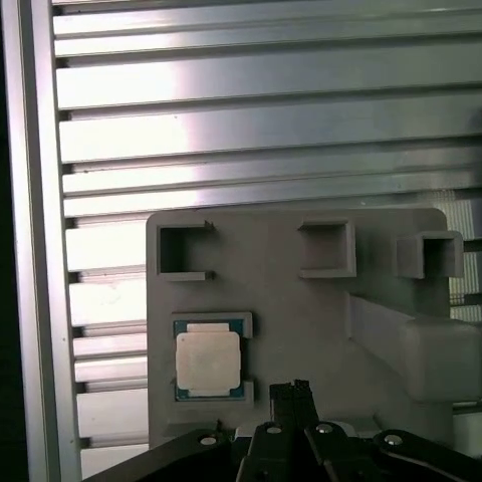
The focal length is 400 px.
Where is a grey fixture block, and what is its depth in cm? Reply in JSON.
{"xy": [445, 246], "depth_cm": 26.2}
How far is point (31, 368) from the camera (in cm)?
28.5
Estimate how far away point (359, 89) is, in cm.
29.8
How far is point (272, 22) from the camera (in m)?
0.298
